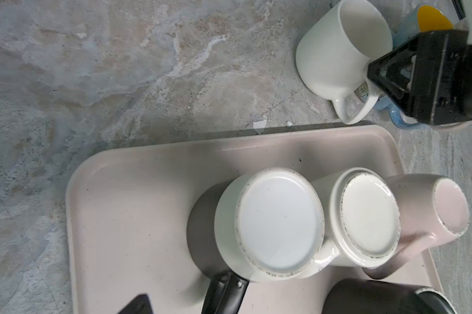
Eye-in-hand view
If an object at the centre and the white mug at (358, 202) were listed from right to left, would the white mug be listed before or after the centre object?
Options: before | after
before
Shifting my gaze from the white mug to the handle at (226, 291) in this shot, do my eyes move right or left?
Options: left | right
left
